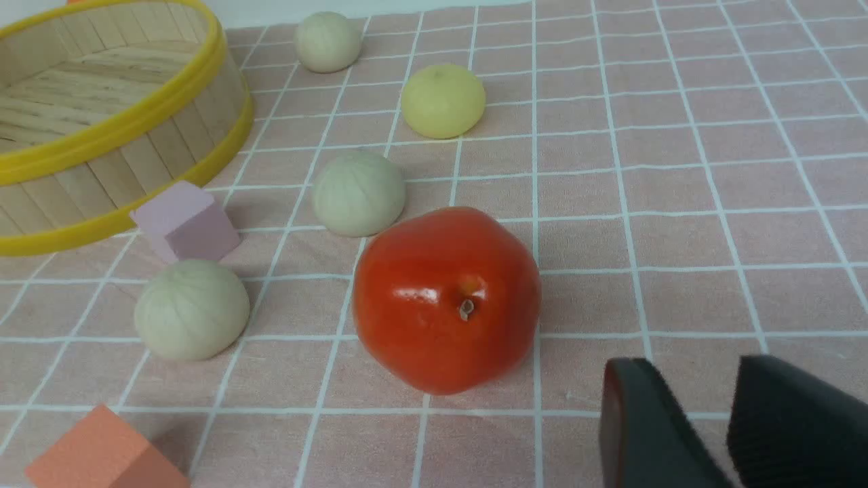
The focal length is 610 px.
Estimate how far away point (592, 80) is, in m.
0.42
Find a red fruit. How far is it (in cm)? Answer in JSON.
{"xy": [448, 298], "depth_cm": 21.6}
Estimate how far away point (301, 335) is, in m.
0.30
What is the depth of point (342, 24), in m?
0.48
